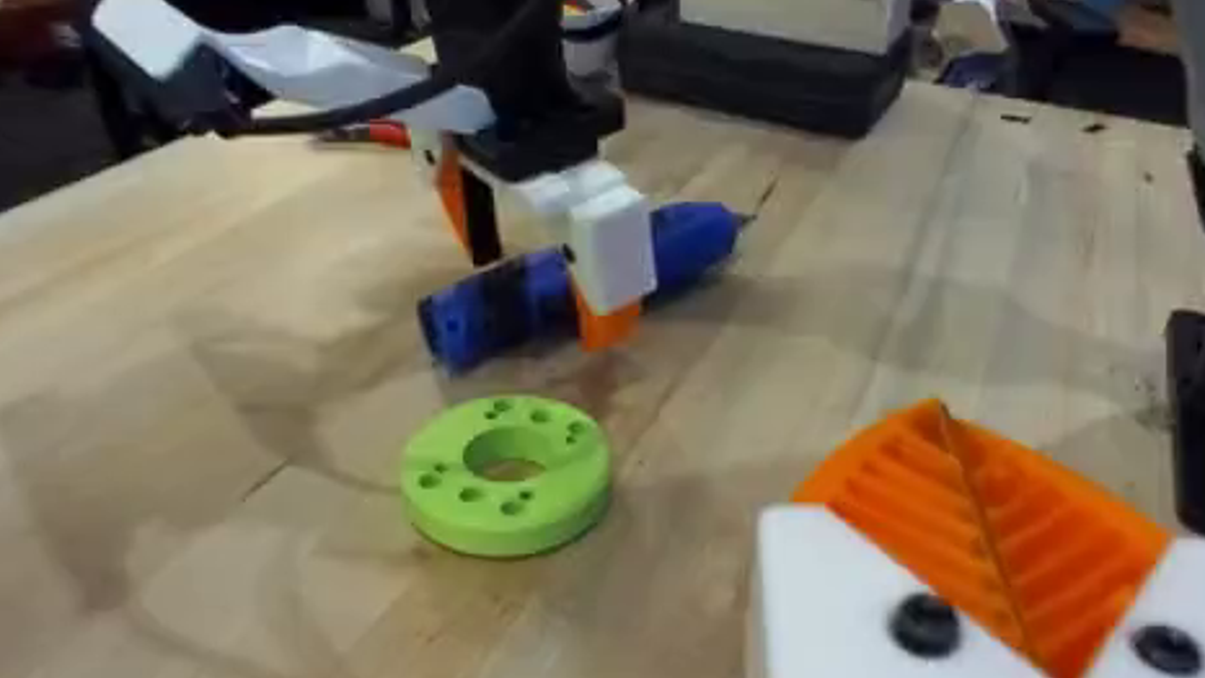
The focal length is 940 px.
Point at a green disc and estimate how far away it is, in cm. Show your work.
Location: (505, 474)
Edges: (402, 477), (608, 477)
Apparent size = 608 - 402 = 206 px
True size ≈ 8.4 cm
Depth = focal length * true size / apparent size = 940 * 8.4 / 206 = 38.3 cm
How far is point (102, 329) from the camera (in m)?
0.49
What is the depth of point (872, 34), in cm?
77.9
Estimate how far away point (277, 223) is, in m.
0.60
